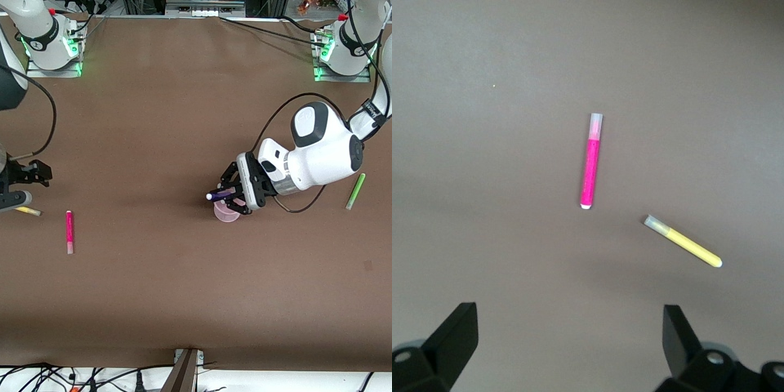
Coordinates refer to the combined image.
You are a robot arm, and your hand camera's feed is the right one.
How much farther forward along the gripper's pointing direction is the magenta pen at (590, 161) than the fingertips, in centimetres? Number only.
Answer: 28.6
Relative to my fingertips, how far to the side is the magenta pen at (590, 161), in centimetres?
Answer: right: 0.8
